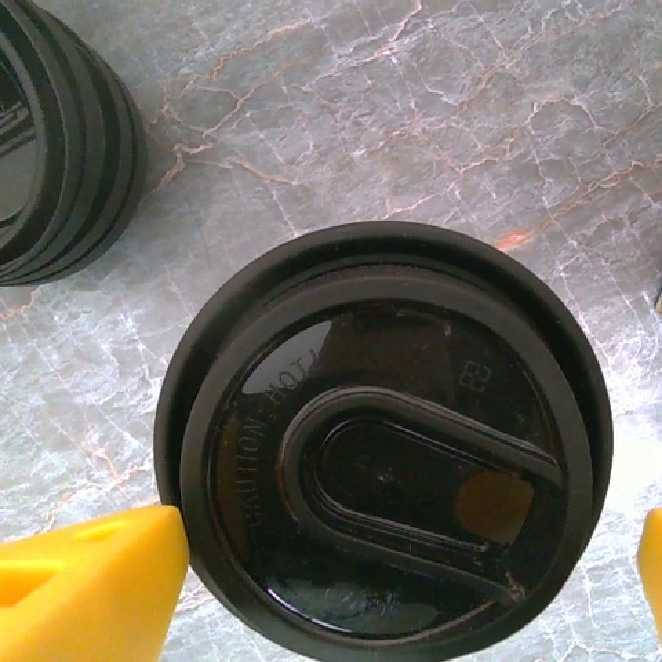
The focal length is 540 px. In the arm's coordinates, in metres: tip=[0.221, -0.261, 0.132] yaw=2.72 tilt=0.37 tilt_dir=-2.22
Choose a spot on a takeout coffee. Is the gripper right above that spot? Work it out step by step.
Takeout coffee: at (385, 440)
Spot straight below the gripper: (409, 523)
Offset right in the picture ~ -0.004 m
Offset up in the picture ~ 0.016 m
Picture right, in the arm's axes = (cos(yaw), sin(yaw)) = (cos(2.72), sin(2.72)) = (-0.912, 0.409)
Picture up, in the arm's axes = (-sin(yaw), cos(yaw)) = (-0.409, -0.912)
Move = offset right * picture right + offset up * picture up = -0.004 * (-0.912, 0.409) + 0.016 * (-0.409, -0.912) = (-0.003, -0.016) m
Target = tip + move = (0.221, -0.261) + (-0.003, -0.016) = (0.218, -0.277) m
Length of the move = sqrt((-0.003)**2 + (-0.016)**2) = 0.016 m
Lined up (within 0.02 m)? 0.016 < 0.02, so yes
